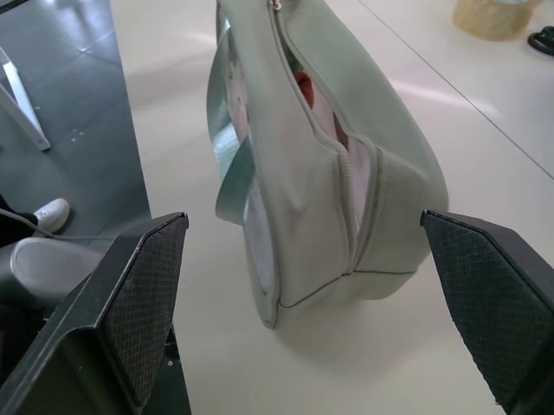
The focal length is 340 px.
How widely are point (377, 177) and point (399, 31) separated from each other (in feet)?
1.560

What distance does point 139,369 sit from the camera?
66 mm

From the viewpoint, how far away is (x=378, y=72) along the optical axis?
6.93 inches

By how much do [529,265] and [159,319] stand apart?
7.6 cm

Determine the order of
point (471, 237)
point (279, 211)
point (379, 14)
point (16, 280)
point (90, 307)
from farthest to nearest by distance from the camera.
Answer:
1. point (379, 14)
2. point (16, 280)
3. point (279, 211)
4. point (471, 237)
5. point (90, 307)

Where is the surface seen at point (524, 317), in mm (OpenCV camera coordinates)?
(46, 20, 62)

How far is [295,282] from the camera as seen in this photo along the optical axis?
6.19 inches

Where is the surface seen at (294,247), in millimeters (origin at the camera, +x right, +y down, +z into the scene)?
(9, 17, 146)

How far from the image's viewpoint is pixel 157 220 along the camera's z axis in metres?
0.091

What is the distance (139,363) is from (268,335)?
0.588 feet

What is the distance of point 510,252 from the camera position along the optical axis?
6.8 cm

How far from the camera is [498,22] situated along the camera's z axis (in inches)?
18.52

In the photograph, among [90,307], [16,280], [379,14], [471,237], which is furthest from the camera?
[379,14]

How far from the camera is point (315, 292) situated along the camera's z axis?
0.170 meters

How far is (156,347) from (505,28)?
600mm

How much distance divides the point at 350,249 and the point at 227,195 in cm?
7.3

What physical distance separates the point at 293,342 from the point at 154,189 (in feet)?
0.655

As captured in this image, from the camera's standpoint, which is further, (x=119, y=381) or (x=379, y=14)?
(x=379, y=14)

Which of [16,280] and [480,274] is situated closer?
[480,274]

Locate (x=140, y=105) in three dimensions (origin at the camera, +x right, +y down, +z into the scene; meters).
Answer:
(-0.160, -0.125, 0.415)

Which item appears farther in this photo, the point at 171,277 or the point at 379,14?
the point at 379,14

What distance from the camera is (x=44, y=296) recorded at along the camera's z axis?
16.30 inches

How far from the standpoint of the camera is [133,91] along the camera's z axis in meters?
0.432
